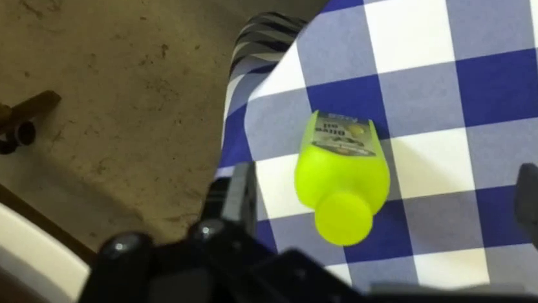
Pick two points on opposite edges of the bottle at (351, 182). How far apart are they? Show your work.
Physical size ≈ 3.9 cm
Opposite edges: (294, 172), (388, 189)
Size in the image = √((388 - 294)² + (189 - 172)²) = 96 px
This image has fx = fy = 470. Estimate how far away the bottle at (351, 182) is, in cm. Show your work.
Depth = focal length × physical size / size in the image = 470 × 3.9 / 96 = 19.1 cm
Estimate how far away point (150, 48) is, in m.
1.090
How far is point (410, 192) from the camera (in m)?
0.294
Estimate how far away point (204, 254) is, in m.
0.107
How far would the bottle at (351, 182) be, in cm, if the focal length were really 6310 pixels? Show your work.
Depth = focal length × physical size / size in the image = 6310 × 3.9 / 96 = 256.3 cm
